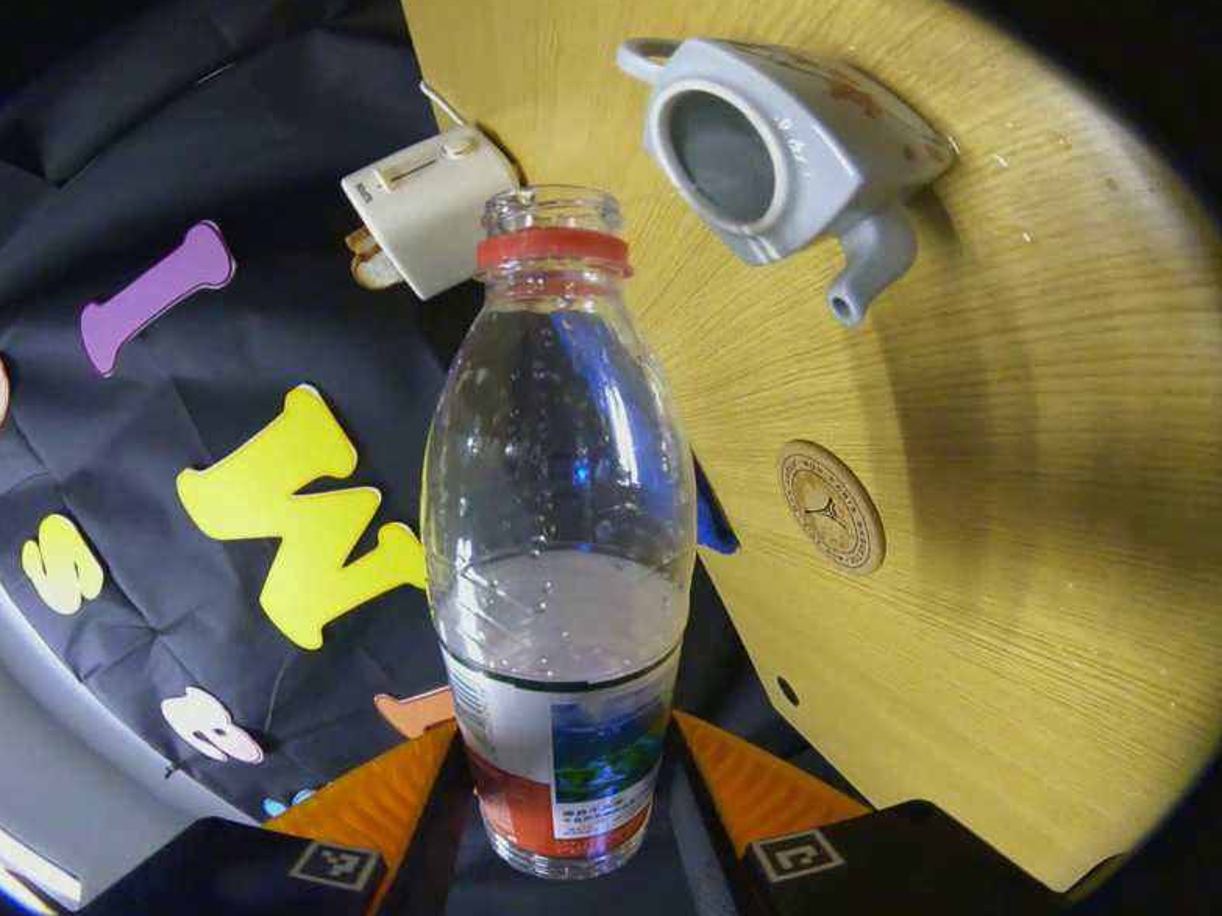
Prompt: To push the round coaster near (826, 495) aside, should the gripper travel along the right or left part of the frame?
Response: right

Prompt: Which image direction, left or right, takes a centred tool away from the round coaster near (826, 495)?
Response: left

